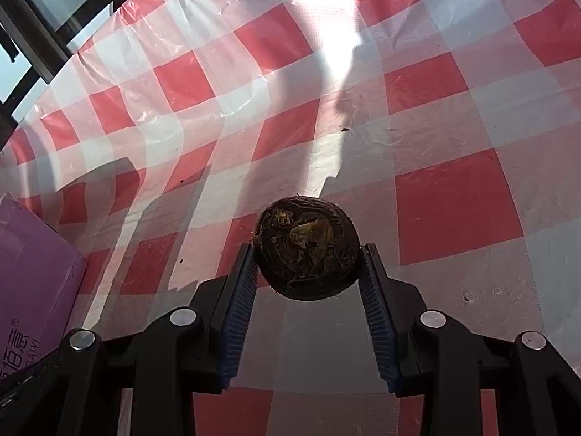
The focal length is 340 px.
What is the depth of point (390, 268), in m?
0.143
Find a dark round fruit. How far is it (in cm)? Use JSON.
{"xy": [306, 246], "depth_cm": 10.7}
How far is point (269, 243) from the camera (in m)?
0.112
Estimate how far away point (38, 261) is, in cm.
24.3
